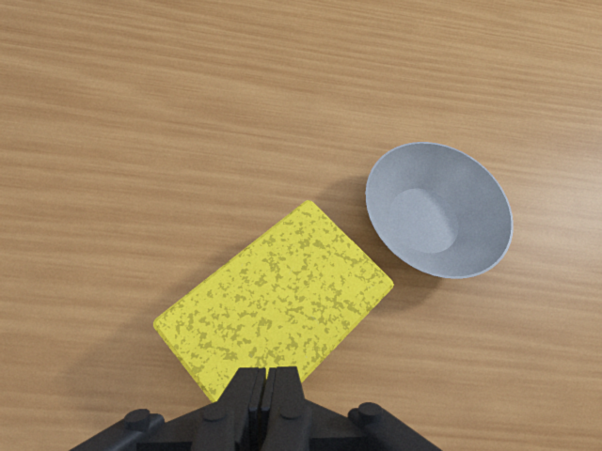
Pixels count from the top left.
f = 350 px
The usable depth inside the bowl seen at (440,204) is 25 millimeters.
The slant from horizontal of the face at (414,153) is 49 degrees.
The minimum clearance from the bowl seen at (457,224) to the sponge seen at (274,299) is 18 millimeters.
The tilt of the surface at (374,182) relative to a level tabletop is 49 degrees.
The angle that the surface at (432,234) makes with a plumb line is 90 degrees.
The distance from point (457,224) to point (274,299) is 159 millimeters.
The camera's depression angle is 65 degrees.
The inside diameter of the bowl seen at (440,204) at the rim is 103 millimeters.
